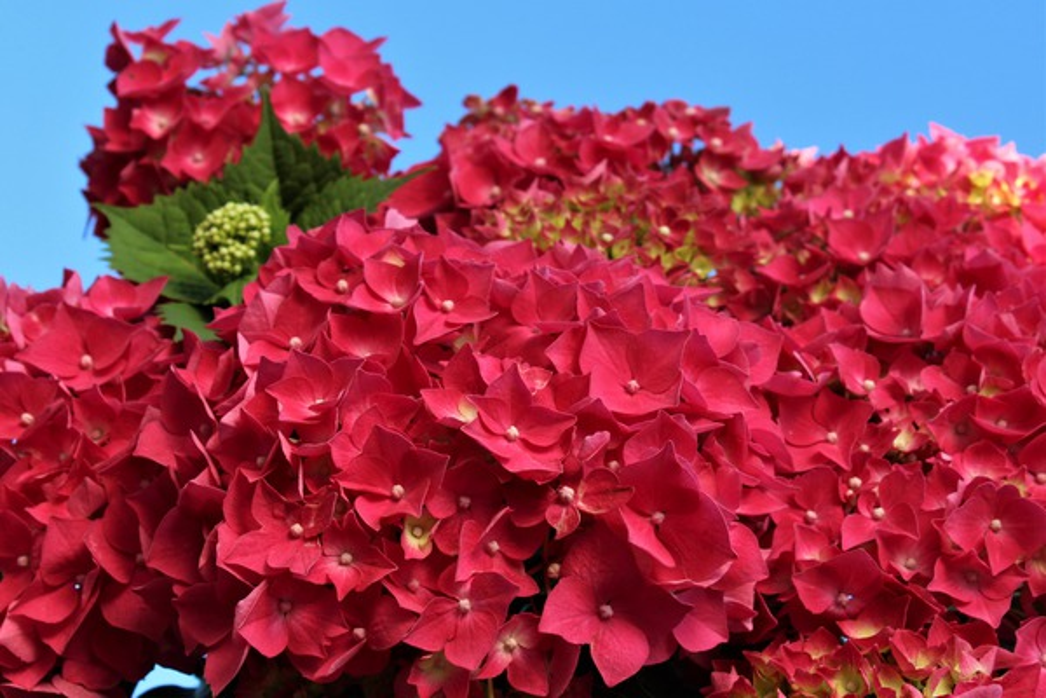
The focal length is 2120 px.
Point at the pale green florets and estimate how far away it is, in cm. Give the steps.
Position in the image: (230, 239)
Edges: (204, 267), (262, 208)
Span in pixels = sqrt((262 - 204)**2 + (267 - 208)**2) = 83 px
Real span ~ 3.1 cm
Distance = focal length * real span / span in pixels = 2120 * 3.1 / 83 = 79.2 cm
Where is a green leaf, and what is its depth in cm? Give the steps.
Position in the image: (281, 166)
Edges: (243, 154), (333, 180)
Span in pixels = sqrt((333 - 243)**2 + (180 - 154)**2) = 94 px
Real span ~ 3.7 cm
Distance = focal length * real span / span in pixels = 2120 * 3.7 / 94 = 83.4 cm
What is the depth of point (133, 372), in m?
0.726
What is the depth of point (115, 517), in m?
0.678
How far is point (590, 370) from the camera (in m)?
0.641
